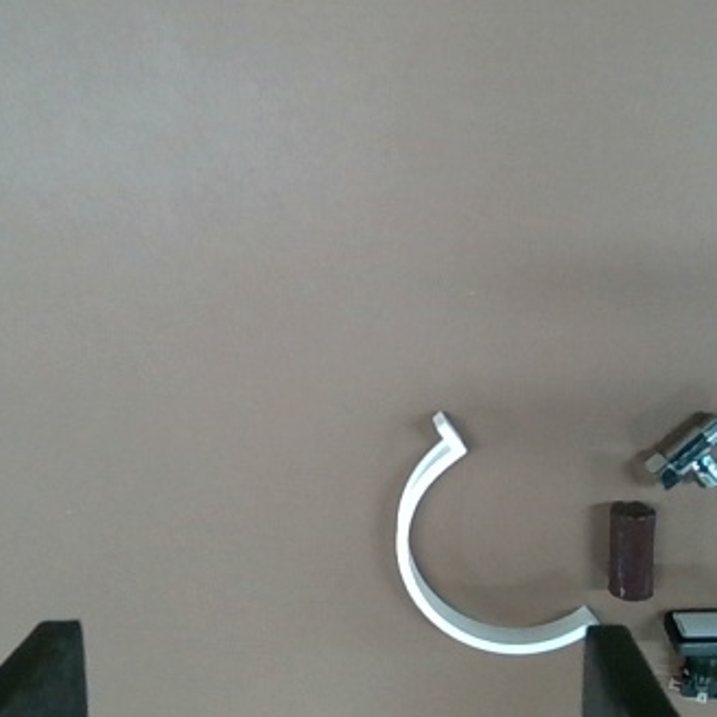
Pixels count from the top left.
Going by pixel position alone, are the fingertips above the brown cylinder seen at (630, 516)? no
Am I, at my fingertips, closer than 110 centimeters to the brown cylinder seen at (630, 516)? yes
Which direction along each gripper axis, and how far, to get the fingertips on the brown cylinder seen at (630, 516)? right by 17.1 centimeters, down by 8.2 centimeters and forward by 39.3 centimeters
